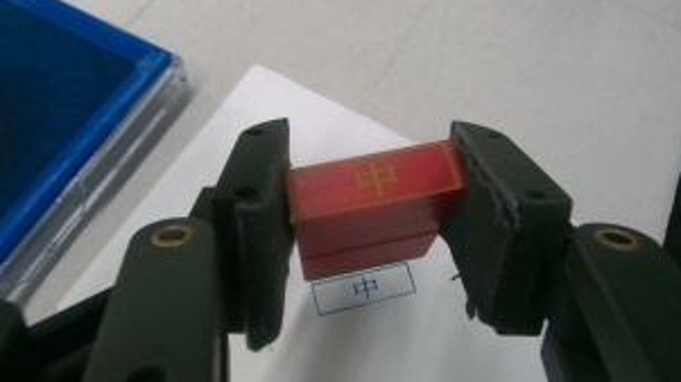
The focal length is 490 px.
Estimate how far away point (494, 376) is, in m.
0.139
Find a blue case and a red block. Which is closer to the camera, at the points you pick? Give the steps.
Blue case: at (3, 80), depth ≈ 15.0 cm
Red block: at (372, 202), depth ≈ 9.7 cm
Depths: 9.7 < 15.0
Closer: red block
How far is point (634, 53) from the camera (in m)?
0.193
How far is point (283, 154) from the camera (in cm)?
10.3
